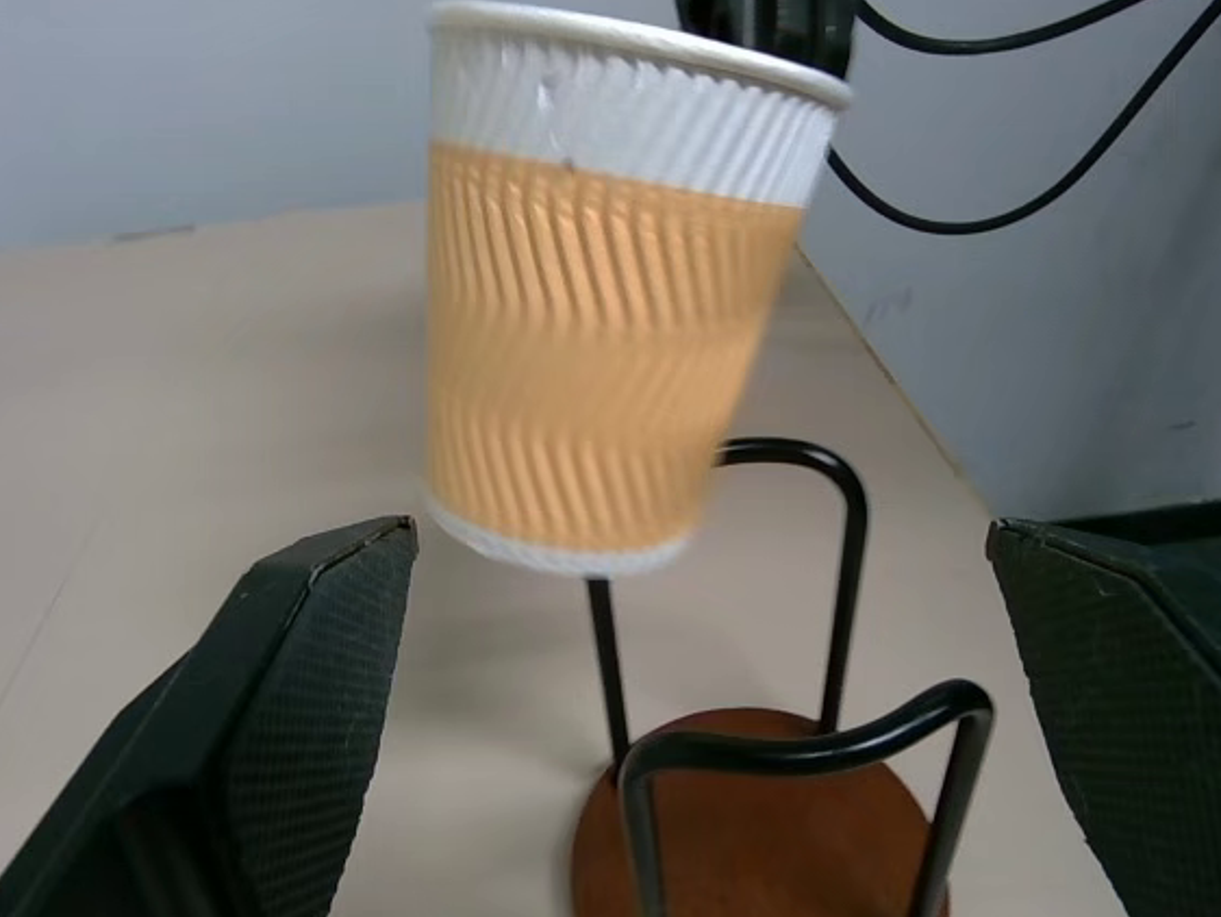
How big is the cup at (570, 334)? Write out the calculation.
Actual size ≈ 10.0 cm
Endpoints: (514, 561), (647, 26)
Apparent size = √((647 - 514)² + (561 - 26)²) = 551 px
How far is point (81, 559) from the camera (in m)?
0.365
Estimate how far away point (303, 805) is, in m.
0.071
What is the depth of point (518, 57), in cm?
13.3
